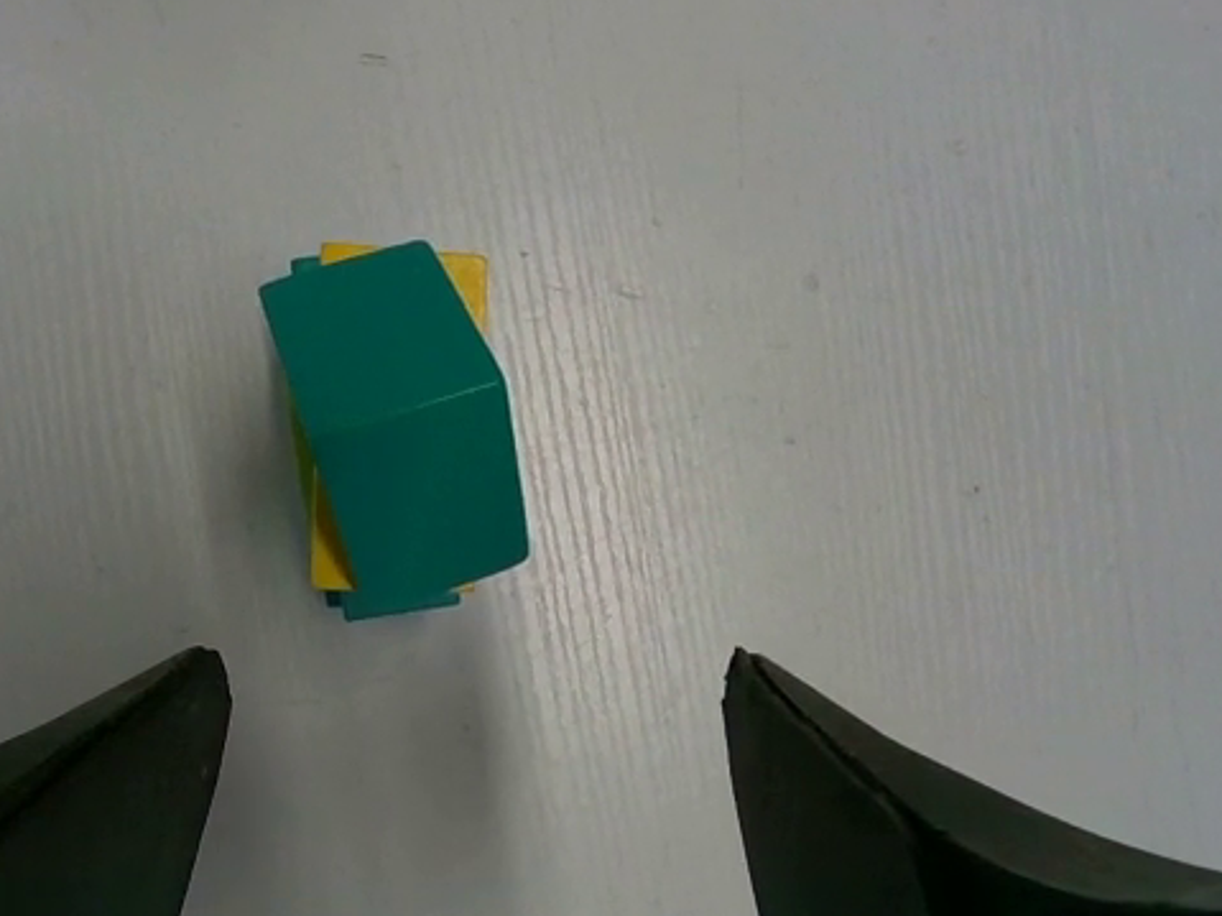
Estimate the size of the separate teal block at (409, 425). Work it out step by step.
Physical span ~ 4.7 cm
Endpoints: (354, 258), (462, 582)
Span in the image = sqrt((462 - 354)**2 + (582 - 258)**2) = 342 px
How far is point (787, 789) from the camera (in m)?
0.117
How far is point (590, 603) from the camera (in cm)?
25.0
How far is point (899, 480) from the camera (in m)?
0.261
